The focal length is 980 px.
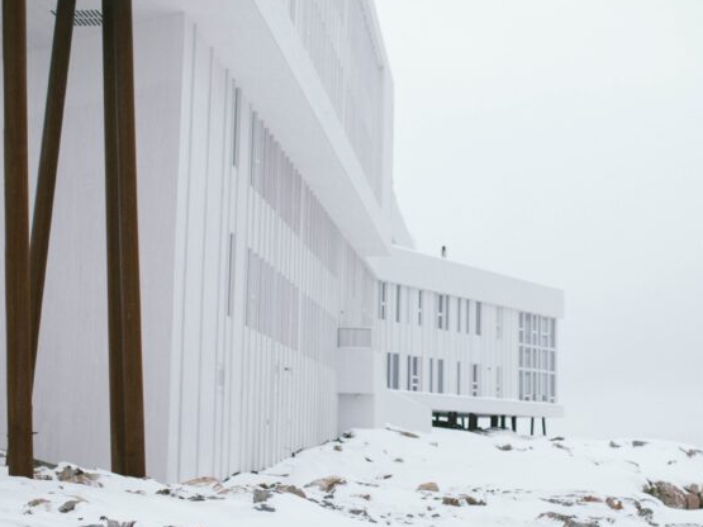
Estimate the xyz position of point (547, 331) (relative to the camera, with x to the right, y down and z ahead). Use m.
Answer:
(8.98, 3.10, 44.14)

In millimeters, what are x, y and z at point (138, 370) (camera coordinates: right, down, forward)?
(-2531, 1290, 12030)

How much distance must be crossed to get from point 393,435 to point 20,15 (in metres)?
18.2

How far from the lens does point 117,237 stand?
482 inches

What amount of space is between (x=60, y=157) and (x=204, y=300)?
315cm

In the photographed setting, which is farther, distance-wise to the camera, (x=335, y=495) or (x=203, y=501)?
(x=335, y=495)

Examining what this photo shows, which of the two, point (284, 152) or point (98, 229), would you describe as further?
point (284, 152)

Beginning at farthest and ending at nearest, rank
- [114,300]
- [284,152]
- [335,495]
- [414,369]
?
1. [414,369]
2. [284,152]
3. [335,495]
4. [114,300]

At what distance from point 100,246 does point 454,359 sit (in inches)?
1020

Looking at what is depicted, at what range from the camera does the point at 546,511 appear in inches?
569

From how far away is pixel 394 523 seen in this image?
39.9 ft

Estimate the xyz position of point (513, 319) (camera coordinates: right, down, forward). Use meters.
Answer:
(7.05, 2.45, 42.09)

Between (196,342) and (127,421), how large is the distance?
9.00 feet

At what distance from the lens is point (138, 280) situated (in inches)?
472

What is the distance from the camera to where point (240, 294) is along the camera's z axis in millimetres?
16629

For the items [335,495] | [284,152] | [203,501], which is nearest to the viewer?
[203,501]

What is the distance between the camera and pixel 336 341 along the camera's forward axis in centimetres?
2780

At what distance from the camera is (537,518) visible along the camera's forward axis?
540 inches

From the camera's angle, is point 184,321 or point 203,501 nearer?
point 203,501

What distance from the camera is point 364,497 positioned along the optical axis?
14.5m

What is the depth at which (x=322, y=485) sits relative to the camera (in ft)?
51.8

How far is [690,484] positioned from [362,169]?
11767 mm

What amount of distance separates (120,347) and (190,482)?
2342mm
